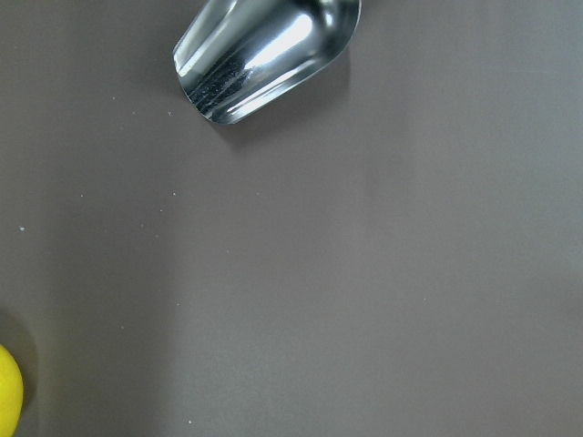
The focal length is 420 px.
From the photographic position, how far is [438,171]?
0.343 m

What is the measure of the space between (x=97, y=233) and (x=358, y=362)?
0.756ft

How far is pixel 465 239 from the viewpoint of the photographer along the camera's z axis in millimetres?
345

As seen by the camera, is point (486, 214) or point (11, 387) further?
point (486, 214)

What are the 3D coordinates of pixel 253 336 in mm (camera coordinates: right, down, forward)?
(-31, 95, 336)

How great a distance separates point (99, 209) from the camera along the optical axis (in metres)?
0.326

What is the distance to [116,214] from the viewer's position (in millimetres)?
327

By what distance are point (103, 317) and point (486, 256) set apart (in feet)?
1.022

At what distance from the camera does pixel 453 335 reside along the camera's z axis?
346 millimetres

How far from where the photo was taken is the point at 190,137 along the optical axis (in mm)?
330

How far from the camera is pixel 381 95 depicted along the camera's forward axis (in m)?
0.338

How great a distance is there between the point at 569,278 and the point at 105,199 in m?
0.383

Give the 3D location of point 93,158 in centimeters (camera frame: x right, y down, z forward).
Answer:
(-15.4, -4.5, 32.5)

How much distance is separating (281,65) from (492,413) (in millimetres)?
329

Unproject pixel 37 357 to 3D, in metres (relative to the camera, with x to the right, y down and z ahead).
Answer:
(-0.198, 0.109, 0.326)

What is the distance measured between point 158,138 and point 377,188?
177 mm

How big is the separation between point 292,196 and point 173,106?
11.7 cm

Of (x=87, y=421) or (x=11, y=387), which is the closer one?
(x=11, y=387)

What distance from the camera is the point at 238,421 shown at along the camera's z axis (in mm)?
336

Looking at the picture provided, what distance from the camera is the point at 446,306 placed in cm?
34.6
